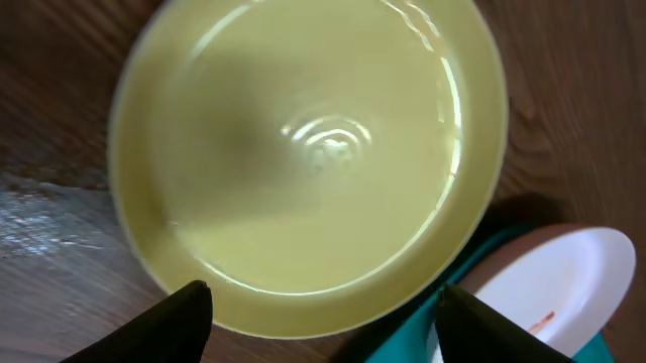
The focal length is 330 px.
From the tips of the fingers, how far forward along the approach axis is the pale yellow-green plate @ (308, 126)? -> 8.6 cm or so.
